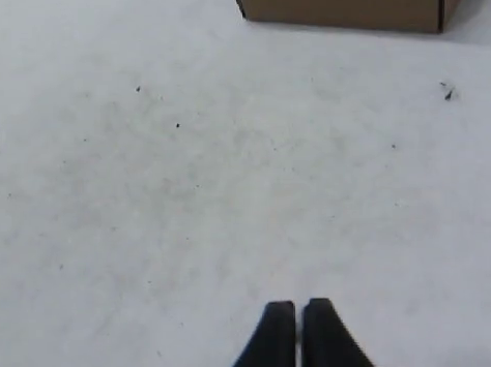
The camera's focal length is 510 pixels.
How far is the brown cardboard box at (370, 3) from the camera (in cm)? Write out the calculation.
True size ≈ 14.4 cm
Edge pixels: (238, 3), (457, 3)
Size in the image = 457 − 238 = 219 px
Depth = focal length × true size ÷ size in the image = 510 × 14.4 ÷ 219 = 33.5 cm
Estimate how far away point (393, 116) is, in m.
0.278
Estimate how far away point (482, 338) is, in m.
0.194
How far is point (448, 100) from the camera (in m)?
0.277
